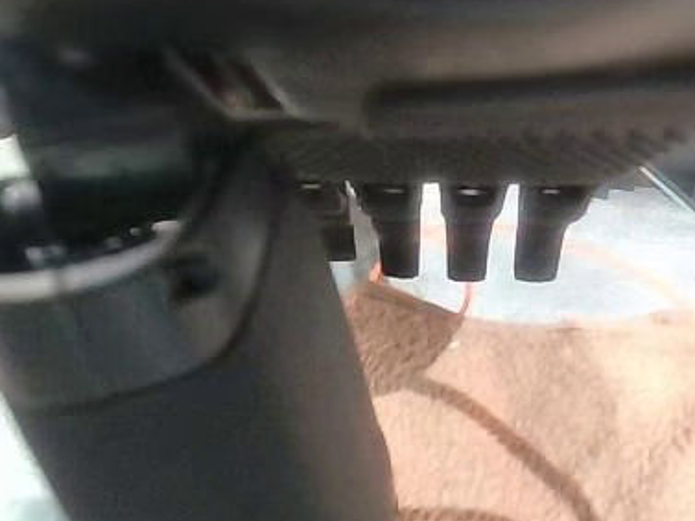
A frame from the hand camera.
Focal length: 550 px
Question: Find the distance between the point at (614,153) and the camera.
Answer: 0.072 metres.

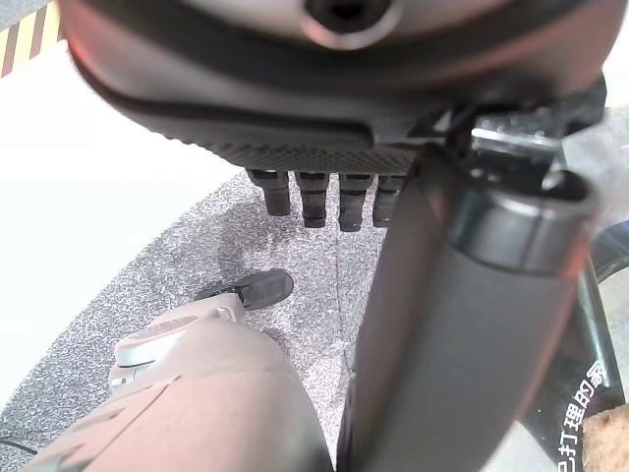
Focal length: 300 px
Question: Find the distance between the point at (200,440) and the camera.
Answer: 0.145 metres.

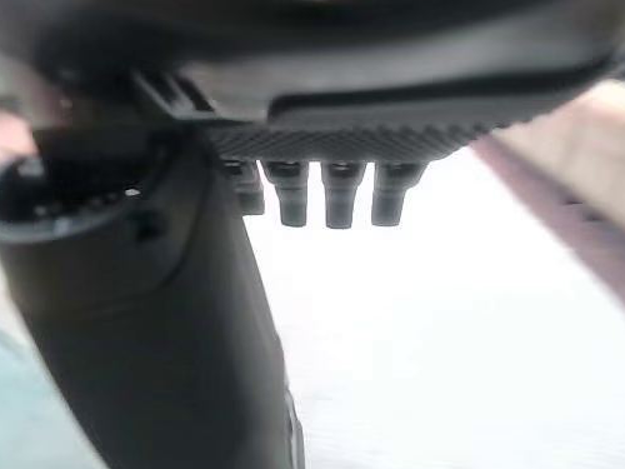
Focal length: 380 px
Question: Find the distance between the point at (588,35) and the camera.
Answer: 0.052 metres.

